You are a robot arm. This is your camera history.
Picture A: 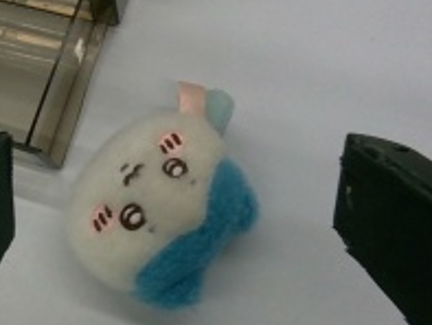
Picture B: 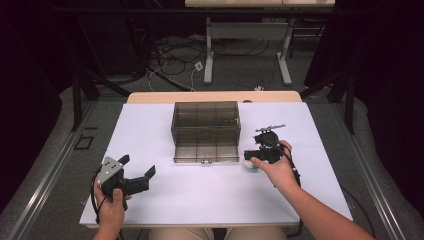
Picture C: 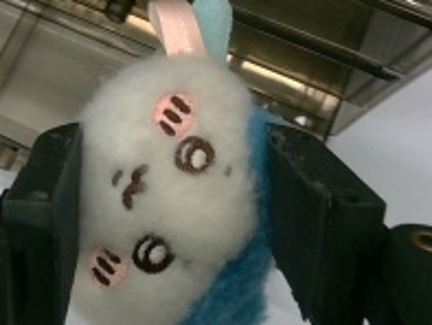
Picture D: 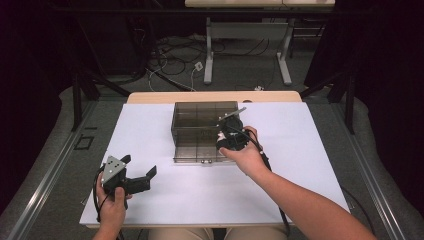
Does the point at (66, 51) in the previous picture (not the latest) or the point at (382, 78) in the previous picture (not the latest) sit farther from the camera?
the point at (66, 51) in the previous picture (not the latest)
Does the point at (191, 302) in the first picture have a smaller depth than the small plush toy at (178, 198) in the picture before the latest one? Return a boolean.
false
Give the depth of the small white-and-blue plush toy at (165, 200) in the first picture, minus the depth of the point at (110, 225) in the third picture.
5.5 cm
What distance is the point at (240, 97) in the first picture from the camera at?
roughly 19.4 cm
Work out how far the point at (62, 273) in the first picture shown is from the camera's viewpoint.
roughly 16.9 cm
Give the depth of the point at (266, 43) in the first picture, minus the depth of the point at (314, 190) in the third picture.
12.6 cm
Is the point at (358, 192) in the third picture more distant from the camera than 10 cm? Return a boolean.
false
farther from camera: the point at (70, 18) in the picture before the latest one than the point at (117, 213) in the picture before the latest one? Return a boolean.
true
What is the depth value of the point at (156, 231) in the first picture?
roughly 14.2 cm
